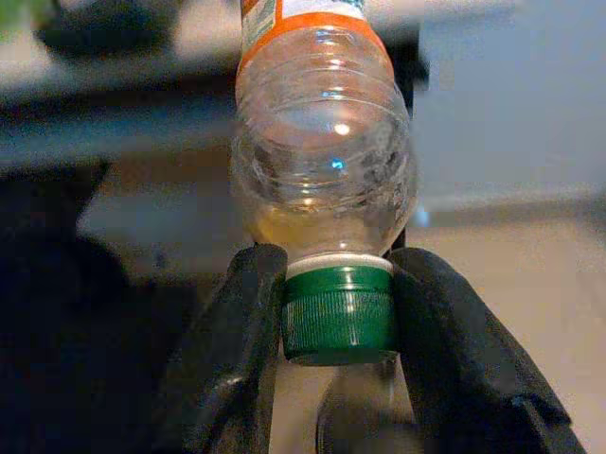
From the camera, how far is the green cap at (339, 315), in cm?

approximately 8.4 cm

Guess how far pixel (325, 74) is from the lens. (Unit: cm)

approximately 11.7 cm

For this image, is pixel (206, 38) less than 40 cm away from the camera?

yes

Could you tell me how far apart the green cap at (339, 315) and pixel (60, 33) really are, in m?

approximately 0.234 m

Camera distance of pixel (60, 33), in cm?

approximately 21.5 cm

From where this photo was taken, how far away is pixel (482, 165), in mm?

approximately 851 mm

